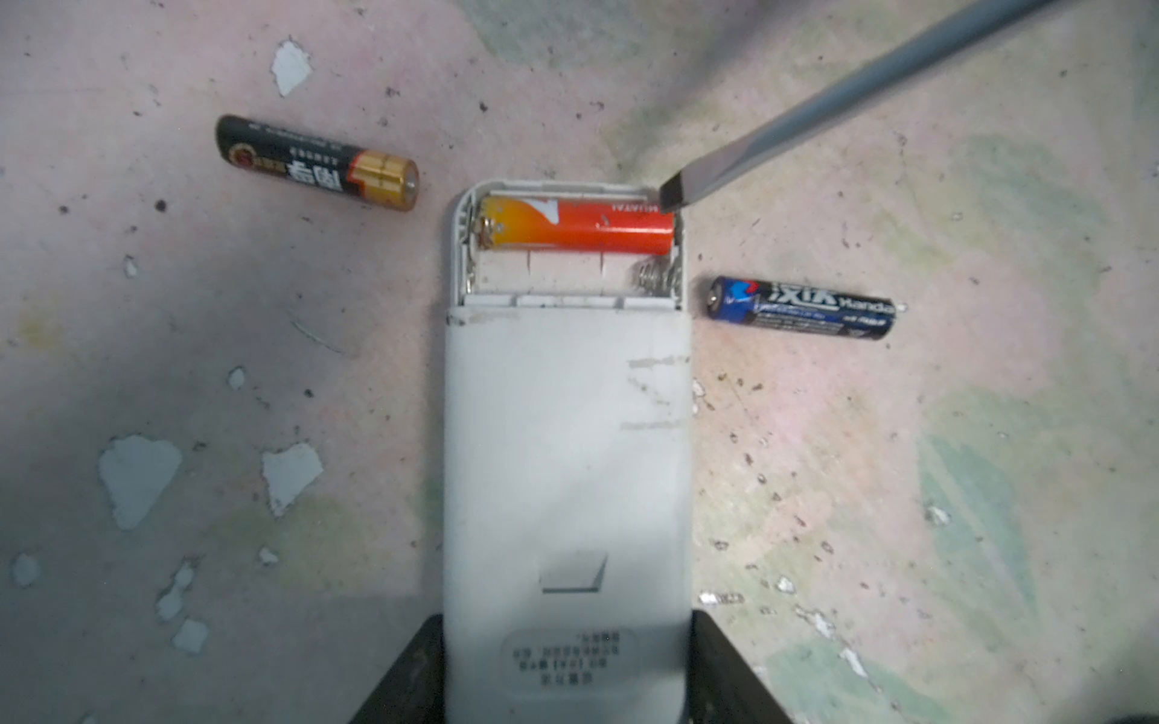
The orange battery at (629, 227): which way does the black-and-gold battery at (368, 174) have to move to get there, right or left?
Right.
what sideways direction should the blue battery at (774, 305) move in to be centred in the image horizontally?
Left.
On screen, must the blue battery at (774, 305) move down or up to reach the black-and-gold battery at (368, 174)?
Up.
